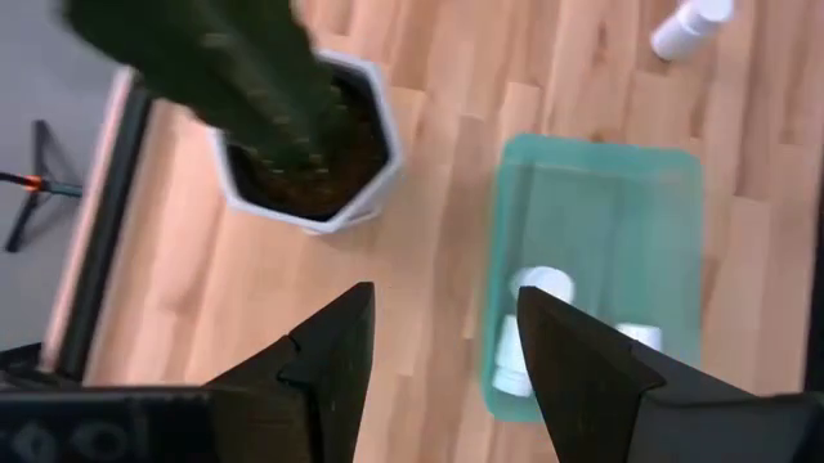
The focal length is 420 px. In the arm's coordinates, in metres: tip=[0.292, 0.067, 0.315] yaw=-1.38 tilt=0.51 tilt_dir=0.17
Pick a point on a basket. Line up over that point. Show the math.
Basket: at (599, 205)
Where the gripper would land: (421, 304)
Error right in the image ≈ 0.190 m
Error up in the image ≈ 0.105 m
Image right, in the arm's axes = (cos(yaw), sin(yaw)) = (cos(-1.38), sin(-1.38)) = (0.190, -0.982)
Image up, in the arm's axes = (-sin(yaw), cos(yaw)) = (0.982, 0.190)
Move = error right × image right + error up × image up = 0.190 × (0.190, -0.982) + 0.105 × (0.982, 0.190) = (0.139, -0.167) m
New position = tip + move = (0.292, 0.067) + (0.139, -0.167) = (0.431, -0.100) m
Distance to move = √(0.139² + (-0.167)²) = 0.217 m
Lined up already (within 0.02 m)? 0.217 ≥ 0.02, so no
